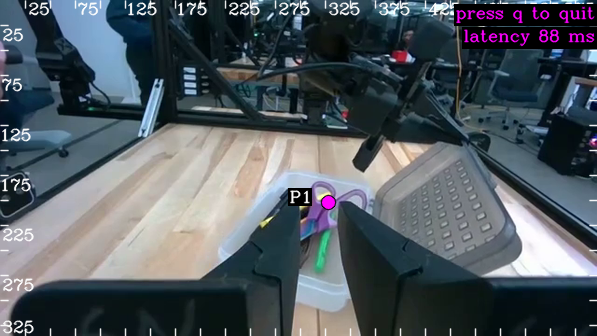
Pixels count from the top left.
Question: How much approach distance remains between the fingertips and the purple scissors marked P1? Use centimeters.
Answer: 24.2

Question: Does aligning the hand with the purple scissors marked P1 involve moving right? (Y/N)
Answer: Y.

